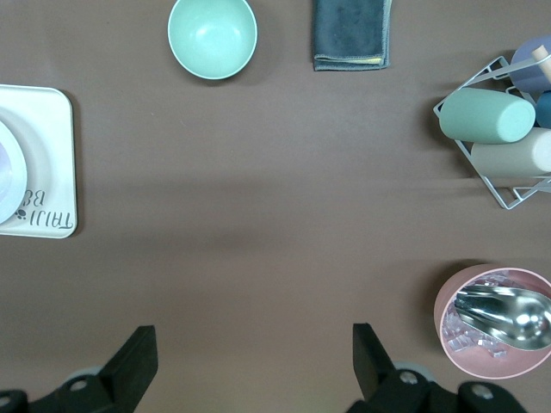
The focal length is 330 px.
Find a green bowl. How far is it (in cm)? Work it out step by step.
Pixel: (213, 33)
Edges: (169, 39), (256, 39)
Apparent size = 256 − 169 = 87 px
Physical size ≈ 13.6 cm
Depth = focal length × physical size / apparent size = 330 × 13.6 / 87 = 51.6 cm
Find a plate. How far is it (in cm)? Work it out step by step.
Pixel: (37, 114)
Edges: (38, 87), (38, 237)
Apparent size = 237 − 87 = 150 px
Physical size ≈ 26.6 cm
Depth = focal length × physical size / apparent size = 330 × 26.6 / 150 = 58.5 cm
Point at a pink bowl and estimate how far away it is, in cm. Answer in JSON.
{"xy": [475, 361], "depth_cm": 57.4}
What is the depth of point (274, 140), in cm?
57.5
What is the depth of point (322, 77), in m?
0.554
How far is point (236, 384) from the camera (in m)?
0.664
